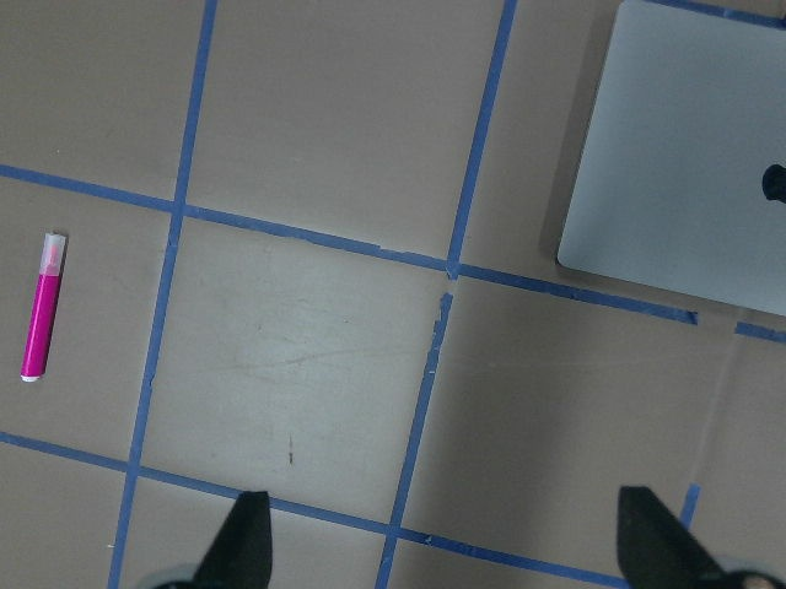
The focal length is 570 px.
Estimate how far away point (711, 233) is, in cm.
45.1
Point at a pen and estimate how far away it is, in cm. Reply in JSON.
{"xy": [42, 318], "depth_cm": 49.6}
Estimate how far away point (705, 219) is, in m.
0.450
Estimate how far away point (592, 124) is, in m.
0.450
